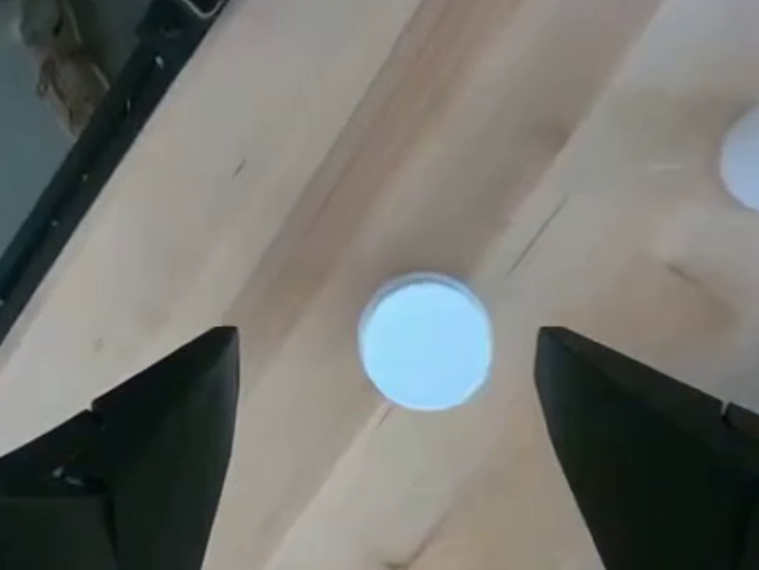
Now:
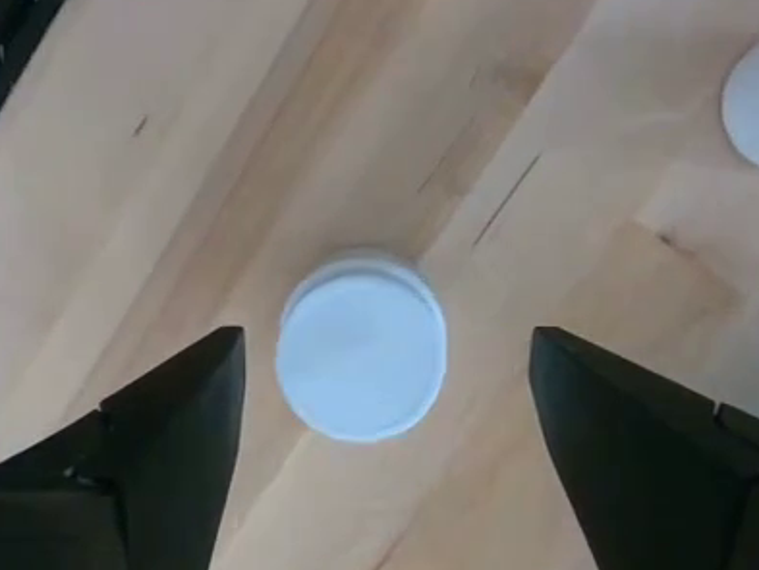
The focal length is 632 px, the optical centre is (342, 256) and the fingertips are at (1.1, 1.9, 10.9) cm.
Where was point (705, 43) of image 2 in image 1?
[707, 107]
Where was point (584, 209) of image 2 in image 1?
[605, 241]
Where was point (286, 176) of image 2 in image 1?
[359, 209]
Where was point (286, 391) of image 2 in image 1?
[369, 374]
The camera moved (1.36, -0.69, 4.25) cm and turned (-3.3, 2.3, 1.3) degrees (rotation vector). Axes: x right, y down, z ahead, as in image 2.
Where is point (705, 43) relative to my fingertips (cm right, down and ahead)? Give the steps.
Match in image 1: (707, 107)
Lens distortion: small
Corrected for the turn = (707, 107) rotated by (3.3, -2.3, -1.3) degrees = (675, 64)
Shift in x = 675 - 705 = -30 px
Pixels from centre = 675 - 342 = 333 px
Depth = (focal length * move right - pixels from centre * move ahead) / shift = (632 * 1.36 - 333 * 4.25) / (-30) = (859.52 - 1415.25) / (-30) = -555.73 / (-30) = 18.5 cm
Right of the camera ≈ 10.8 cm
Down from the camera ≈ -6.3 cm
Offset = (right, down, depth) - fingertips = (10.8, -6.3, 18.5) - (1.1, 1.9, 10.9) = (9.7, -8.2, 7.6) cm
Would closing now pinch that exact spot? no
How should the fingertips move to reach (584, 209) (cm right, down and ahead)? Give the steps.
Match in image 1: (605, 241)
Lens distortion: small
Corrected for the turn = (605, 241) rotated by (3.3, -2.3, -1.3) degrees = (576, 199)
Shift in y = 199 - 209 = -10 px
Pixels from centre = 199 - 256 = -57 px
Depth = (focal length * move down - pixels from centre * move ahead) / shift = (632 * (-0.69) - (-57) * 4.25) / (-10) = (-436.08 - (-242.25)) / (-10) = -193.83 / (-10) = 19.4 cm
Right of the camera = (x - centre x) * depth / focal length = (584 - 342) * 19.4 / 632 = 7.4 cm
Down from the camera = (y - centre y) * depth / focal length = (209 - 256) * 19.4 / 632 = -1.4 cm
Offset = (right, down, depth) - fingertips = (7.4, -1.4, 19.4) - (1.1, 1.9, 10.9) = (6.3, -3.3, 8.5) cm
Would closing now pinch that exact spot? no
